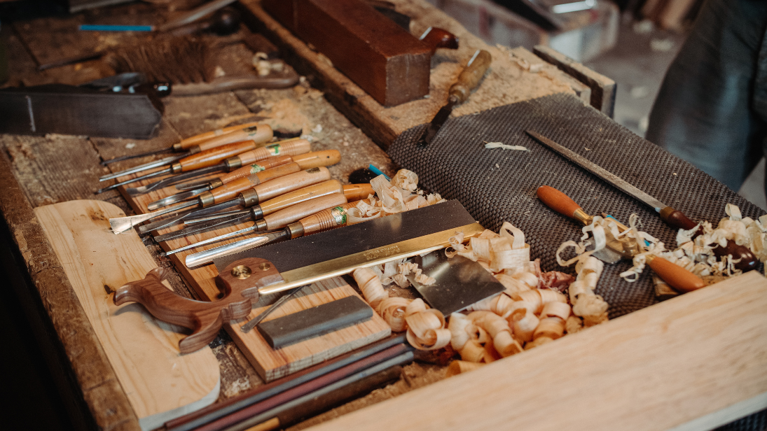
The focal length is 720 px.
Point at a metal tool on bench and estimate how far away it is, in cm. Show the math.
Location: (298, 265)
Endpoints: (114, 301), (470, 216)
Size in the image = sqrt((470 - 114)^2 + (301 - 216)^2) = 366 px
Physical size: about 36.2 cm
Depth = focal length * physical size / size in the image = 720 * 36.2 / 366 = 71.2 cm
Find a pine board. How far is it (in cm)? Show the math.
Location: (305, 299)
Endpoints: (120, 192), (346, 352)
Size in the image = sqrt((346 - 120)^2 + (352 - 192)^2) = 277 px
Physical size: about 25.9 cm
Depth = focal length * physical size / size in the image = 720 * 25.9 / 277 = 67.3 cm
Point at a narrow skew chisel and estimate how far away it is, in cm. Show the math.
Location: (230, 194)
Endpoints: (109, 224), (328, 171)
Size in the image = sqrt((328 - 109)^2 + (224 - 171)^2) = 225 px
Physical size: about 25.9 cm
Depth = focal length * physical size / size in the image = 720 * 25.9 / 225 = 82.9 cm
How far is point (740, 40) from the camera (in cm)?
111.2
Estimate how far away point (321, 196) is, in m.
0.820
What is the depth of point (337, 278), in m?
0.737
